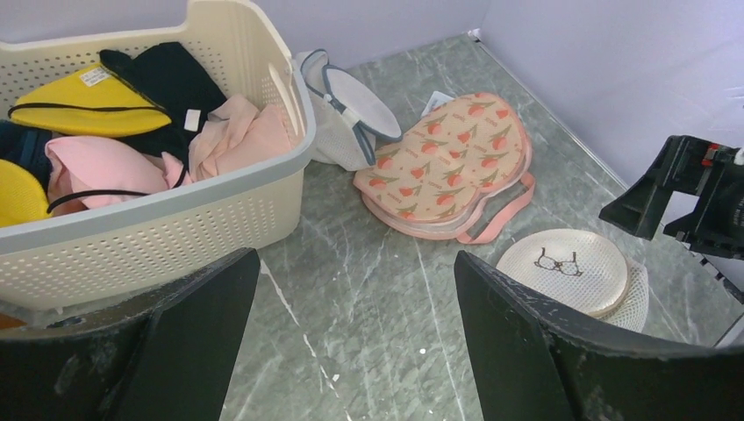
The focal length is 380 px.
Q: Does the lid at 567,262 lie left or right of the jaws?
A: right
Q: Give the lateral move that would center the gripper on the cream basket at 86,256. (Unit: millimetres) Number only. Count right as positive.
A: -260
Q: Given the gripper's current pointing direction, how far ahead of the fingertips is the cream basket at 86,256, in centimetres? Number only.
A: 10.5
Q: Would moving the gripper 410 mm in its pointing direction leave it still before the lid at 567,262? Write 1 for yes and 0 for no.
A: 0
